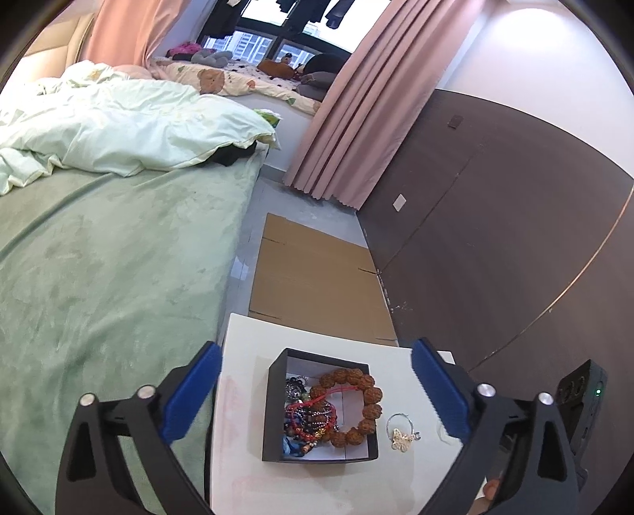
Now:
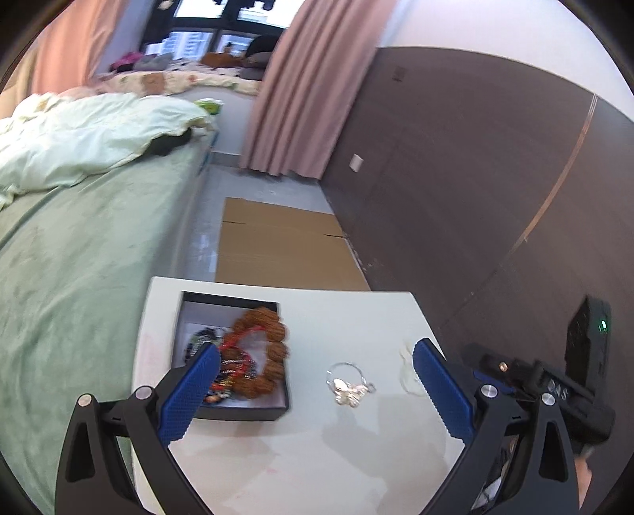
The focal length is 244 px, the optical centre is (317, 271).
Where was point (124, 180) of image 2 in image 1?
[186, 185]
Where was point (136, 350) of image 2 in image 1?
[213, 392]
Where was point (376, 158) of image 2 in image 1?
[421, 202]
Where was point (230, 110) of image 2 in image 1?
[284, 124]
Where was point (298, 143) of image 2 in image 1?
[345, 171]
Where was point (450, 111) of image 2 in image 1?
[501, 172]
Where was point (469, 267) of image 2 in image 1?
[494, 327]
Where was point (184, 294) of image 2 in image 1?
[288, 350]
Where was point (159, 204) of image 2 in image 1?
[227, 224]
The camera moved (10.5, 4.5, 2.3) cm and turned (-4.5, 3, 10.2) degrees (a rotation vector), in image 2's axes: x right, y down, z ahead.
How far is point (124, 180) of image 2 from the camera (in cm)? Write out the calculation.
Same point in image 1: (186, 185)
Lens distortion: too large to triangulate
Estimated depth ≈ 40.1 cm
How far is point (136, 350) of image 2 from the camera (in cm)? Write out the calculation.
Same point in image 1: (213, 392)
Lens distortion: too large to triangulate
Estimated depth ≈ 21.3 cm
